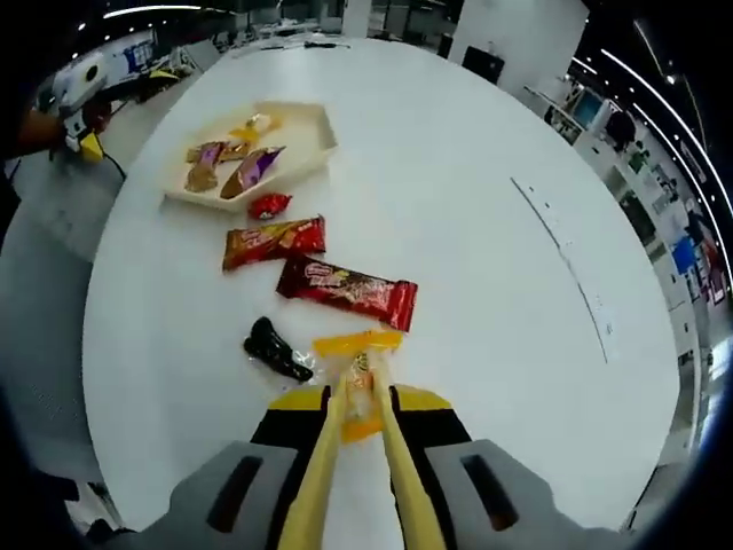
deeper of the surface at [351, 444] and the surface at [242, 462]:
the surface at [351, 444]
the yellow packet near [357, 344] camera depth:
15.2 cm
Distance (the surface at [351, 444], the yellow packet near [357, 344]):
6.7 cm
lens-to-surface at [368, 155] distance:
25.6 cm
